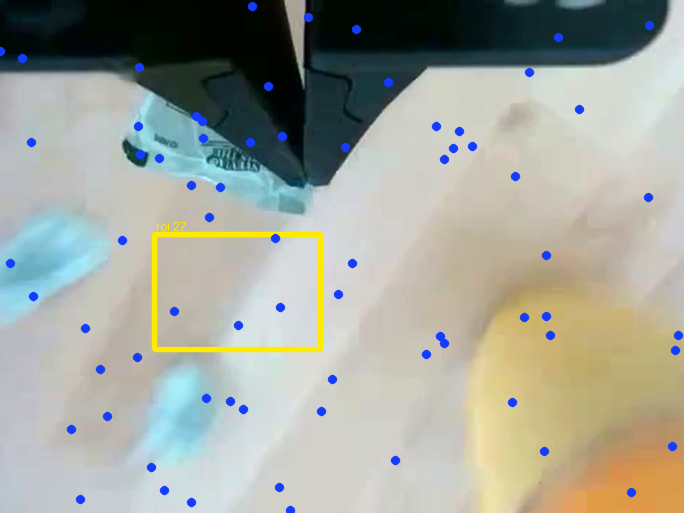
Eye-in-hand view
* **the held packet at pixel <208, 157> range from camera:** 12.1 cm.
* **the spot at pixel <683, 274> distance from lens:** 17.9 cm.
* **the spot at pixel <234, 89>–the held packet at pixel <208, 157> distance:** 6.1 cm.
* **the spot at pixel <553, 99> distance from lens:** 16.4 cm.
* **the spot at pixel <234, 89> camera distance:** 6.3 cm.
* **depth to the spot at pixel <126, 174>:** 18.7 cm.
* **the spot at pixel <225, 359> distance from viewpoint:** 20.9 cm.
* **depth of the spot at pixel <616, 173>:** 17.0 cm.
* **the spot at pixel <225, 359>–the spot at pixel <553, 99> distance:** 17.2 cm.
